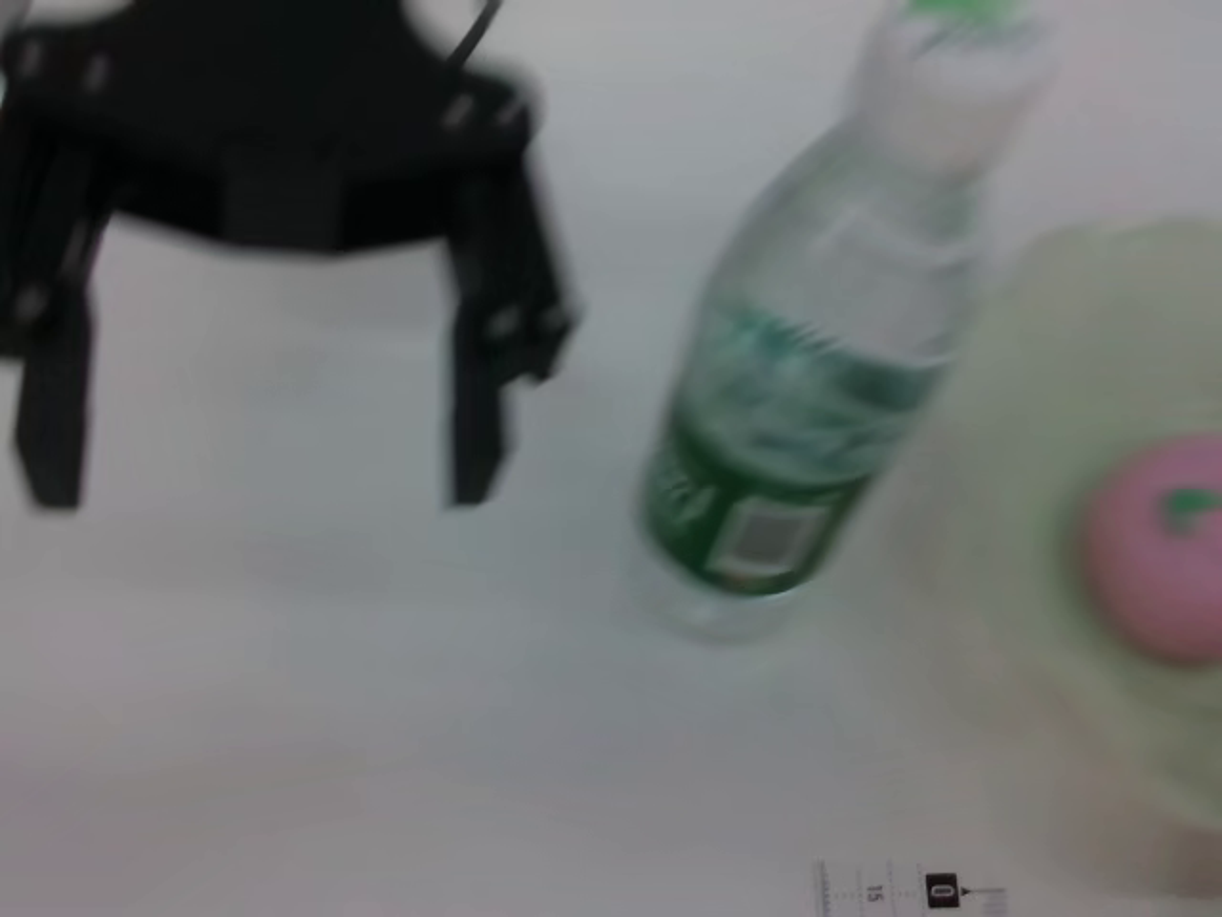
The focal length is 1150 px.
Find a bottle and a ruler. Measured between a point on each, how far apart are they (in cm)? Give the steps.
Bottle: at (837, 306), depth ≈ 23.5 cm
Ruler: at (850, 889), depth ≈ 30.3 cm
Offset across the image ≈ 14.3 cm
Depth offset = 30.3 - 23.5 = 6.8 cm
Distance = sqrt(offset across the image^2 + depth offset^2) = sqrt(14.3^2 + 6.8^2) = 15.8 cm
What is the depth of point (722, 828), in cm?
30.4
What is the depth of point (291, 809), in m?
0.287
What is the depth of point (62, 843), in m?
0.274
